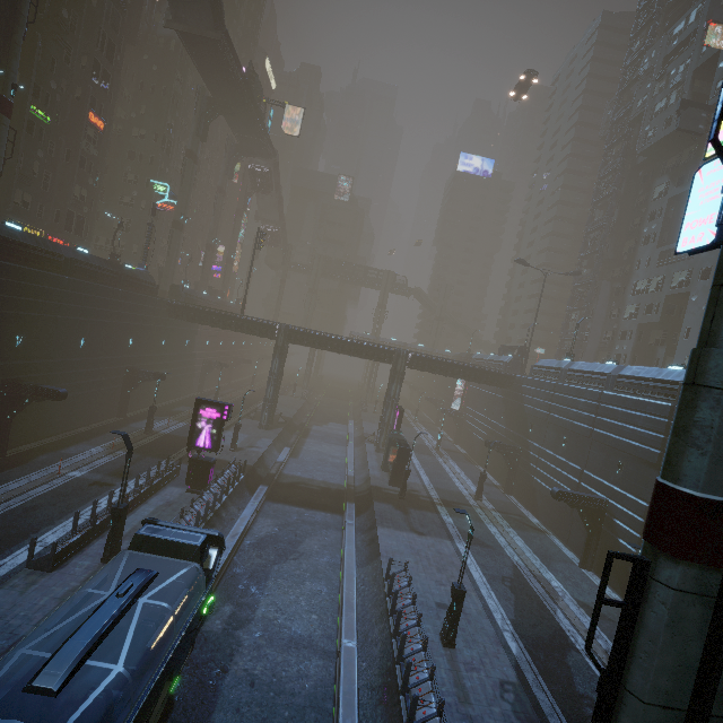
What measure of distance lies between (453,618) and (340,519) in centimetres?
1248

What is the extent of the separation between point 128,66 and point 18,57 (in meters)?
34.9

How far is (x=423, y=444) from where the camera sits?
163ft

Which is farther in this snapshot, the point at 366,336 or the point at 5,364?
the point at 366,336

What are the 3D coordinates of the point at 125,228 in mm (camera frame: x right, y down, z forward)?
(-31458, -17728, 48281)

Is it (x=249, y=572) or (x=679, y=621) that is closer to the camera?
(x=679, y=621)

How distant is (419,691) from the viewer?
1216cm

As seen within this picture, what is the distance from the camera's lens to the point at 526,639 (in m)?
16.4

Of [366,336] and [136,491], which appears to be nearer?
[136,491]

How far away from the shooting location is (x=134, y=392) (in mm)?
37062

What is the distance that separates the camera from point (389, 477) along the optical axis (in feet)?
111

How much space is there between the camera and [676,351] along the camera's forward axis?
123ft

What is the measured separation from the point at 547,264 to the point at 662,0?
122 feet

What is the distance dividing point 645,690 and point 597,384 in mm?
26045

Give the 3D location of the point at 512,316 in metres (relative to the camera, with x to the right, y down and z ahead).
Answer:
(32.96, -9.75, 79.00)

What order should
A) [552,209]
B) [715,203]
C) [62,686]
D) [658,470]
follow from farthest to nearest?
[552,209]
[658,470]
[715,203]
[62,686]

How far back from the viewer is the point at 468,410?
53031 millimetres

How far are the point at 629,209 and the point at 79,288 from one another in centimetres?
6285

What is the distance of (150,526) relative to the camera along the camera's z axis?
436 inches

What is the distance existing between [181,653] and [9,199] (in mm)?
38398

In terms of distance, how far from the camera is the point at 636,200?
158 ft

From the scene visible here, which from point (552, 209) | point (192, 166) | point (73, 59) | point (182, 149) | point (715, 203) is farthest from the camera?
point (552, 209)

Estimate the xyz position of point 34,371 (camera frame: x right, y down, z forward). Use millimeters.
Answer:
(-21995, 646, 24312)
